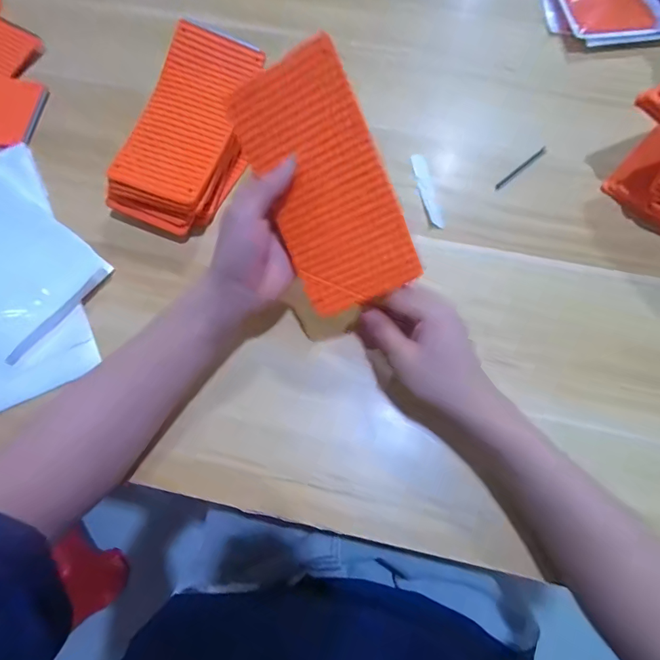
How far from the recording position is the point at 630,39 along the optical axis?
20.73 inches

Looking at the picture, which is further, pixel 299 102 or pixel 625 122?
pixel 625 122

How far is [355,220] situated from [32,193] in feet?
1.216

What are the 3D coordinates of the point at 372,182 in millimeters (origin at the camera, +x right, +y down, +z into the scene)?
(34, -117, 321)

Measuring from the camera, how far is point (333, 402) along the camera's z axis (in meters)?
0.412

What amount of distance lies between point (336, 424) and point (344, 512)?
0.268ft

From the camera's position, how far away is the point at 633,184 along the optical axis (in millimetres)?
443

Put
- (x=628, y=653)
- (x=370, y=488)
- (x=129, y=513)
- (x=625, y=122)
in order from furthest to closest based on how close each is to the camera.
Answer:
1. (x=129, y=513)
2. (x=625, y=122)
3. (x=370, y=488)
4. (x=628, y=653)

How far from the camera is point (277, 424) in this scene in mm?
401

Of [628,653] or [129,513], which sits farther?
[129,513]

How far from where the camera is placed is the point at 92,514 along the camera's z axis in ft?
2.941

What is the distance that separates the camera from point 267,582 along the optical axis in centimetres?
40.1

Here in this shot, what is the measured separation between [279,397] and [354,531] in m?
0.145

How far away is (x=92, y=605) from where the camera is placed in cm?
88.5

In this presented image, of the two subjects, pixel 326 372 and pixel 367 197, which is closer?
pixel 367 197

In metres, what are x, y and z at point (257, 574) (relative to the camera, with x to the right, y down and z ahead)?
(-0.073, 0.245, 0.404)

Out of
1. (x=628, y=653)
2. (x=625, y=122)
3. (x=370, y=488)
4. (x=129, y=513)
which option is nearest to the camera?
(x=628, y=653)

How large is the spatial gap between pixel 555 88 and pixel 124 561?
4.003 ft

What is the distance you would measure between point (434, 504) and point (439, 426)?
0.071 metres

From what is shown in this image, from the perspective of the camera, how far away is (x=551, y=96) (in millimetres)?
550

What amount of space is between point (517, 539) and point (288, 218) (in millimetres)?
336

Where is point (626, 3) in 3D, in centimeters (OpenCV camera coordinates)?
(39.2, -43.2, 53.4)

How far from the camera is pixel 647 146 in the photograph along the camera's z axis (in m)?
0.474
